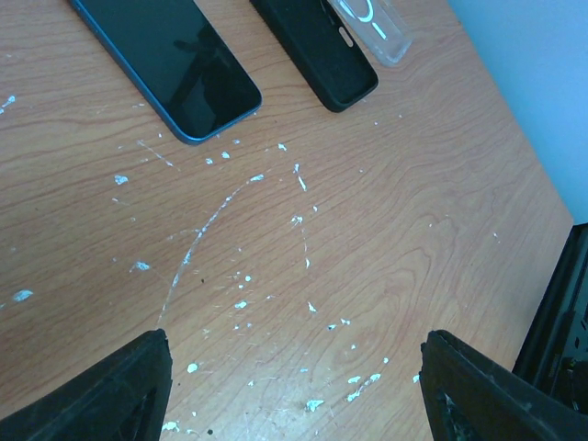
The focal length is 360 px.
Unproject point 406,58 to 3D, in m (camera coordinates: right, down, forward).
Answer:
(0.127, -0.179, 0.392)

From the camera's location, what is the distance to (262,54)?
268 mm

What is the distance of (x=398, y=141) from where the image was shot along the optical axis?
333 millimetres

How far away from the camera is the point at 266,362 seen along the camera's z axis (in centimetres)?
19.8

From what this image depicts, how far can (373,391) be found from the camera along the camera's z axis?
23.2 cm

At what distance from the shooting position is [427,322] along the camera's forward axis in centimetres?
28.1

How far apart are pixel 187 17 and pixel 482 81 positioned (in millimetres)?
429

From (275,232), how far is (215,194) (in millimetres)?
44

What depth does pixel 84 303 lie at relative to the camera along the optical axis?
159 millimetres

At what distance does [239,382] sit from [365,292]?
11.0 centimetres

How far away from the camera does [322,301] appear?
230 millimetres

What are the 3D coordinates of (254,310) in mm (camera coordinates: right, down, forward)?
(-20, 50, 203)

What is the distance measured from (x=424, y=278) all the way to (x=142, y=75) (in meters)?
0.251

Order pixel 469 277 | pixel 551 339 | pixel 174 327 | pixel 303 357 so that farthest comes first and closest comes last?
pixel 551 339 → pixel 469 277 → pixel 303 357 → pixel 174 327

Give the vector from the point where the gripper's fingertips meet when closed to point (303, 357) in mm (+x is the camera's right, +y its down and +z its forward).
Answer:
(6, 45, 116)

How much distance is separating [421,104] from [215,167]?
26.1 centimetres

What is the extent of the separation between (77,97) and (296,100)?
0.148m

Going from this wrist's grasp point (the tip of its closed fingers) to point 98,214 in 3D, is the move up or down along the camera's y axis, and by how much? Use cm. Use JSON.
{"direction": "up", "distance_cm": 3.8}

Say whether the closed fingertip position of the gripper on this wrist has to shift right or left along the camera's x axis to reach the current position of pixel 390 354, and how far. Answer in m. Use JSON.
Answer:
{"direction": "right", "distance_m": 0.068}

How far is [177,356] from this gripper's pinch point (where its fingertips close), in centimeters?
10.1

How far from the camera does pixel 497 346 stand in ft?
1.064

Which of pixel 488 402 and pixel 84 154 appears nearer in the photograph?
pixel 488 402

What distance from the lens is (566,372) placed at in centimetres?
33.6

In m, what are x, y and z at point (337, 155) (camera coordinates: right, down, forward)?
(0.036, -0.051, 0.281)

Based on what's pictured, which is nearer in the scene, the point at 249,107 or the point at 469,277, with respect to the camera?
the point at 249,107

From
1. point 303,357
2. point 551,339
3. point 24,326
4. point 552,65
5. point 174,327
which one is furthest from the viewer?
point 552,65

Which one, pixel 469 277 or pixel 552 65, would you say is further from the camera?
pixel 552 65
